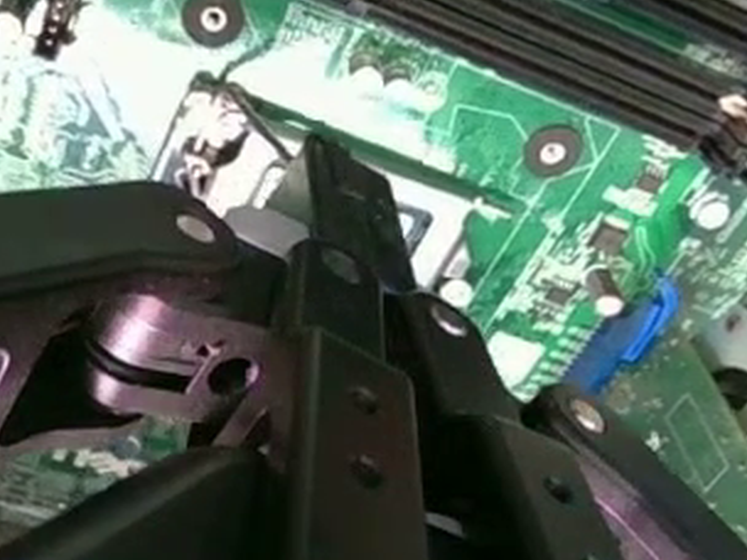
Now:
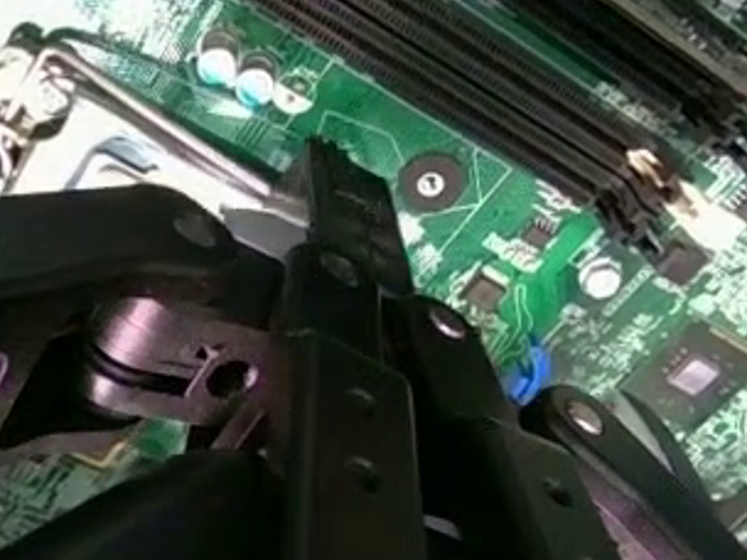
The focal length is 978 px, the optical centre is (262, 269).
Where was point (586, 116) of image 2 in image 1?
[678, 75]
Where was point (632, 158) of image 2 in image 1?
[724, 104]
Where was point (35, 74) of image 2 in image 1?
[215, 112]
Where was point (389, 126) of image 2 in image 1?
[510, 109]
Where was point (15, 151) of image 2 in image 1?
[203, 177]
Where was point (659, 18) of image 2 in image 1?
out of view
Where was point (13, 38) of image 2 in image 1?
[194, 85]
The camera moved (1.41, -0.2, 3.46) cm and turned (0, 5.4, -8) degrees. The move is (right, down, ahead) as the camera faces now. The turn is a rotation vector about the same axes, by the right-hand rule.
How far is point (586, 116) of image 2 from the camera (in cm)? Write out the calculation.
In image 1: (678, 75)
Lens distortion: small
Corrected for the turn = (678, 75) rotated by (0, -5.4, 8) degrees = (595, 133)
Disparity in y = 133 − 116 = 17 px
Pixels from centre = 133 − 269 = -136 px
Depth = (focal length × move down − pixels from centre × move ahead) ÷ disparity = (978 × (-0.2) − (-136) × 3.46) ÷ 17 = (-195.6 − (-470.56)) ÷ 17 = 274.96 ÷ 17 = 16.2 cm
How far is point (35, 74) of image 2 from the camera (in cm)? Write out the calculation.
In image 1: (215, 112)
Lens distortion: small
Corrected for the turn = (215, 112) rotated by (0, -5.4, 8) degrees = (145, 99)
Disparity in x = 145 − 35 = 110 px
Pixels from centre = 145 − 262 = -117 px
Depth = (focal length × move right − pixels from centre × move ahead) ÷ disparity = (978 × 1.41 − (-117) × 3.46) ÷ 110 = (1378.98 − (-404.82)) ÷ 110 = 1783.8 ÷ 110 = 16.2 cm
